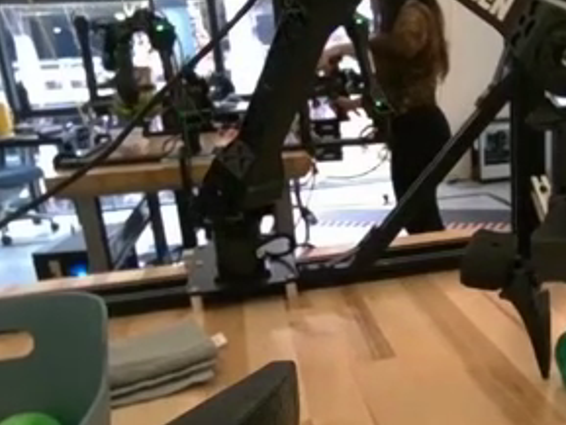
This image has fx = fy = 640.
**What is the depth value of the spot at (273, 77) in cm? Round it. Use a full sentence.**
The camera's distance to the spot at (273, 77) comes out to 67 cm.

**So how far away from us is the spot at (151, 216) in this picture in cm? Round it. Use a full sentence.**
The camera sees the spot at (151, 216) at a depth of 286 cm.

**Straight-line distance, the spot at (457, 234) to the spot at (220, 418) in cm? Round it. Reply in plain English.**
Straight-line distance, the spot at (457, 234) to the spot at (220, 418): 83 cm.

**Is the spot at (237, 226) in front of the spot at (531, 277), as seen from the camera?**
Nope.

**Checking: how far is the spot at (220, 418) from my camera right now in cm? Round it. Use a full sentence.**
Along the camera's viewing axis, the spot at (220, 418) is 8 cm out.

